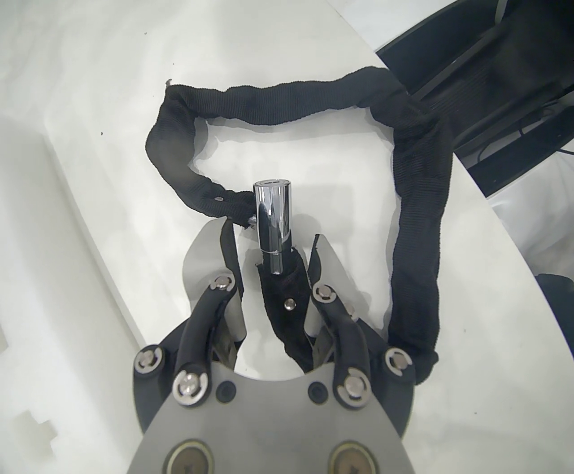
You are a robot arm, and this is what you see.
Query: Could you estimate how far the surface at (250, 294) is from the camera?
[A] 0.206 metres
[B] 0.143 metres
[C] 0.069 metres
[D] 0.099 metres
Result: B
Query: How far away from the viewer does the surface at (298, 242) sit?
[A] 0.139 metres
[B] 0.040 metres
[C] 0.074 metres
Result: A
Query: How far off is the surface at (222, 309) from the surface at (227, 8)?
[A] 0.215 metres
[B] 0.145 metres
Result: A
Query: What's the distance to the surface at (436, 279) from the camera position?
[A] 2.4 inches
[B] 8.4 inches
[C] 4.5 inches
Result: C
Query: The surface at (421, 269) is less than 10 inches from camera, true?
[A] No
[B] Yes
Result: B
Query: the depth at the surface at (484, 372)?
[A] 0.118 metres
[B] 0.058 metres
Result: A
